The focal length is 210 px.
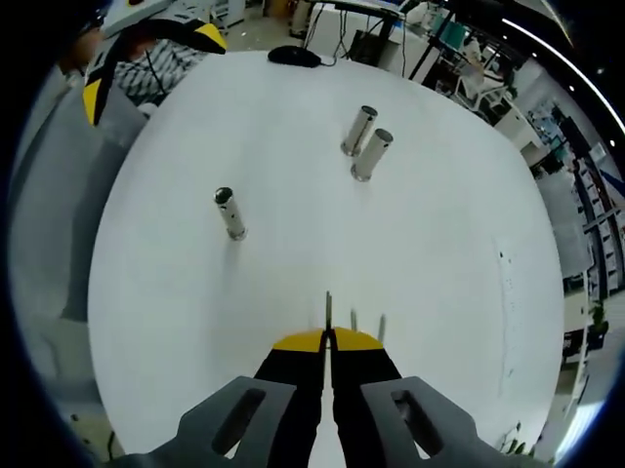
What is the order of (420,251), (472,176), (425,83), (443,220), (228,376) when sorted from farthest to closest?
1. (425,83)
2. (472,176)
3. (443,220)
4. (420,251)
5. (228,376)

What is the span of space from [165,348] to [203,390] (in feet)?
0.164

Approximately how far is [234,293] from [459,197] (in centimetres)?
32.4

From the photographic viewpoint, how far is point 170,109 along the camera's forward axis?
211 millimetres

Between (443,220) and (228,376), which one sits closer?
(228,376)

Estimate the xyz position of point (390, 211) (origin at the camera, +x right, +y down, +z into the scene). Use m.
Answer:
(0.075, -0.031, 0.222)

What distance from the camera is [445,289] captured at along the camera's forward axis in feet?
0.676

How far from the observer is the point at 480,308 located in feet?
0.688

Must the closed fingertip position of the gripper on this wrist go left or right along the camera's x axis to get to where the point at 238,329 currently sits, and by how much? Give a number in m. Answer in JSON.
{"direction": "left", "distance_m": 0.074}

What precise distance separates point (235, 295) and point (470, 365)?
289mm

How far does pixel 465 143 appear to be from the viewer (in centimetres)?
34.3

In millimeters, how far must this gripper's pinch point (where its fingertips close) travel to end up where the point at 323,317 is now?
44

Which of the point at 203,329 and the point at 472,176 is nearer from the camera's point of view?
the point at 203,329

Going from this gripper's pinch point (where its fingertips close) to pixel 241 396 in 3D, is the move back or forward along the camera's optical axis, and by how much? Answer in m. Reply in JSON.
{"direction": "back", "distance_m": 0.080}

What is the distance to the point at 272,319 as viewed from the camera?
0.524 ft

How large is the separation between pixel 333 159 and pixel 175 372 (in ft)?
0.916

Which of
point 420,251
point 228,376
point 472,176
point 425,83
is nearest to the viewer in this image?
point 228,376

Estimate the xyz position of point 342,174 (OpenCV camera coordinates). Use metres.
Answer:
(0.022, -0.073, 0.225)

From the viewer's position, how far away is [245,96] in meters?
0.245

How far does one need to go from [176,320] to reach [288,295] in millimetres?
106

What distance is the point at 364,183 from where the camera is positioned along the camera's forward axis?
227mm

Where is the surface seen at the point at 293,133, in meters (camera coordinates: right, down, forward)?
(-0.036, -0.131, 0.233)

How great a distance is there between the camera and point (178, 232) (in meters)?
0.163

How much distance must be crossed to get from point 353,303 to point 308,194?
0.376 ft

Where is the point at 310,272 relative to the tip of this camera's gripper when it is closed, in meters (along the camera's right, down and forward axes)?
(-0.015, -0.032, 0.055)

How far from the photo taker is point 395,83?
1.198ft
